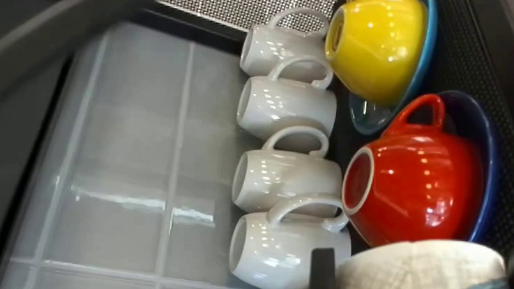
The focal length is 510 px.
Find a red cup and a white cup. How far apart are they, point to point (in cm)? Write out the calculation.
Red cup: pixel (414, 174), depth ≈ 31.0 cm
White cup: pixel (281, 102), depth ≈ 59.0 cm
Offset in the image plane ≈ 15.2 cm
Depth offset = 59.0 - 31.0 = 28.0 cm
Distance = √(offset in the image plane² + depth offset²) = √(15.2² + 28.0²) = 31.9 cm
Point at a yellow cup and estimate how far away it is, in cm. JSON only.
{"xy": [376, 26], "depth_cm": 40.8}
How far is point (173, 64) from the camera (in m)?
0.68
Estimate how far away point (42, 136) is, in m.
0.48
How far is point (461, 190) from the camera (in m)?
0.30
